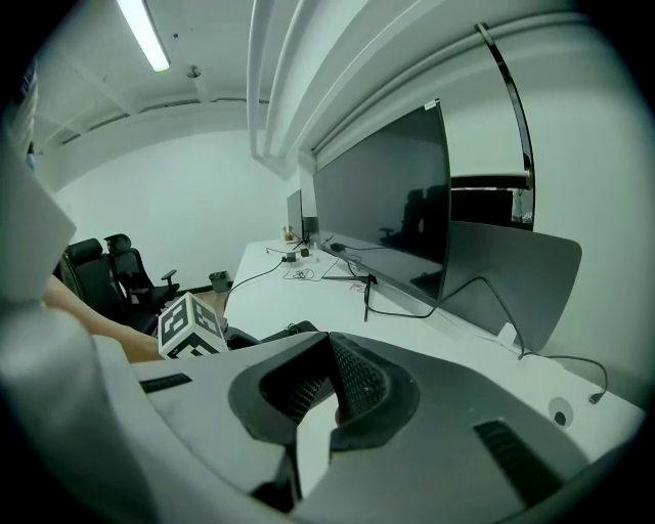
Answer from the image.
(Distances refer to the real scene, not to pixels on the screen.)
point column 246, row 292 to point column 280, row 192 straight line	2.32 m
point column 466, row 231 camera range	0.28 m
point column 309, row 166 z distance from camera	1.70 m
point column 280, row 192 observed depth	2.49 m
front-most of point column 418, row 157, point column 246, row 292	point column 418, row 157
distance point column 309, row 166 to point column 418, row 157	1.79 m
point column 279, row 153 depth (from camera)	2.11 m
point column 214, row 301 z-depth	2.03 m
